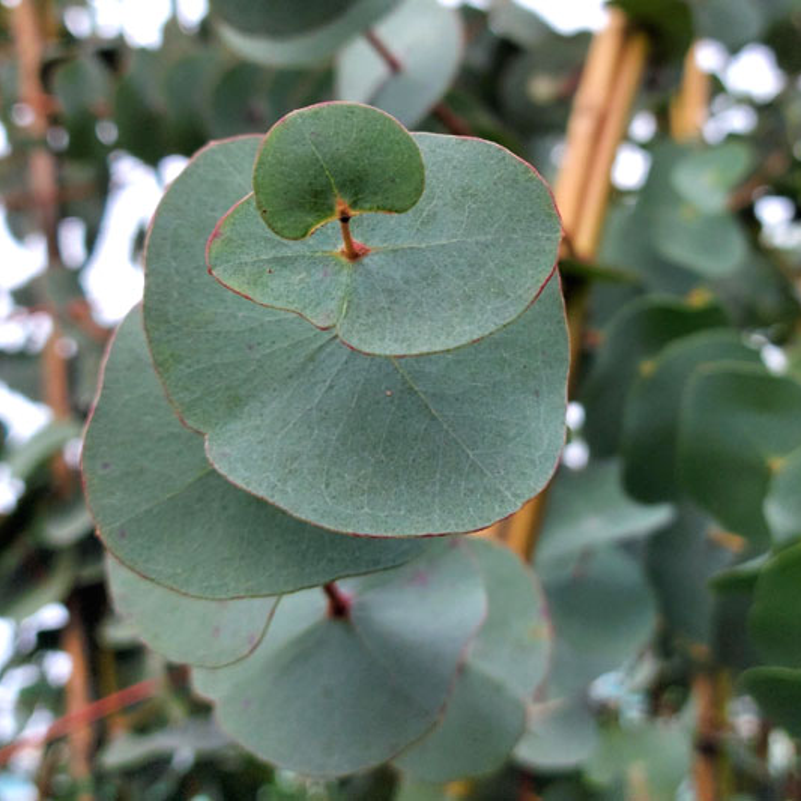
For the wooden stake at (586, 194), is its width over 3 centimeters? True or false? false
